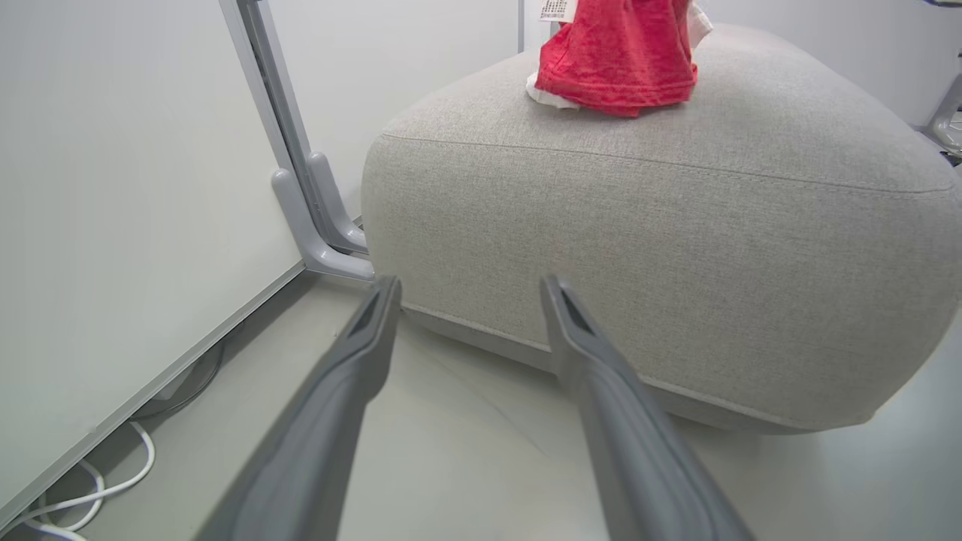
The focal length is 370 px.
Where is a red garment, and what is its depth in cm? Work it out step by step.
Location: (616, 58)
Opposite edges: (540, 58), (691, 58)
Size in pixels = 691 - 540 = 151 px
Real size: about 12.1 cm
Depth = focal length * real size / size in pixels = 370 * 12.1 / 151 = 29.6 cm
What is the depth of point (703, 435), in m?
0.43
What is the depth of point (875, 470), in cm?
37.7
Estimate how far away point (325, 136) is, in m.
0.65
